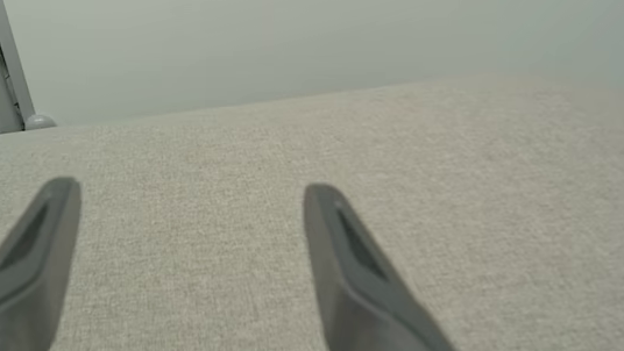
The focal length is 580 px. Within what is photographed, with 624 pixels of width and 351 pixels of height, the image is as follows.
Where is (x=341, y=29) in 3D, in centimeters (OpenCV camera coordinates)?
(3.2, -17.5, 69.3)

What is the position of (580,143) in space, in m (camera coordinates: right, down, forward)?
(0.158, -0.020, 0.377)

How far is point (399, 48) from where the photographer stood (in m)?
0.724

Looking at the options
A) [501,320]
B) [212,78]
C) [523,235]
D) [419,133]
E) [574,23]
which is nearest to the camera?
[501,320]

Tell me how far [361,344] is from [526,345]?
181 millimetres

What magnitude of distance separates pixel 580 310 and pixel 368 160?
0.136m

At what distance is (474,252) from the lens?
28.5 cm

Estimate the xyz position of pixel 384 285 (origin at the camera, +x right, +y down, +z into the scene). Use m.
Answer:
(0.010, 0.016, 0.087)

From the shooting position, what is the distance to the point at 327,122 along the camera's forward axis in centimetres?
40.0

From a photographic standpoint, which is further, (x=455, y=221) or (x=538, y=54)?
(x=538, y=54)

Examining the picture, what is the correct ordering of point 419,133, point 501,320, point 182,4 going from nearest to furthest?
point 501,320 < point 419,133 < point 182,4

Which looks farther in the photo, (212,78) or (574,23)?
(574,23)

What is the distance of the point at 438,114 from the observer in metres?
0.412

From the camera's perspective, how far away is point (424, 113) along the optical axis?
41.2 centimetres

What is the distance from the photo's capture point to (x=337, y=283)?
0.289 feet

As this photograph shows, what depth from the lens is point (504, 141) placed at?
0.377 m

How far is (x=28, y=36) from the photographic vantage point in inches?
24.09

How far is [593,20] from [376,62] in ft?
0.863

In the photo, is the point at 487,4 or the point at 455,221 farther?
the point at 487,4

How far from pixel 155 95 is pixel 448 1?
0.367m

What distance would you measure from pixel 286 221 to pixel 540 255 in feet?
0.387

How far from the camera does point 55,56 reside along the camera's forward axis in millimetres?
632

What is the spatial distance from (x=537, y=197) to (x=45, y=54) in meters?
0.549
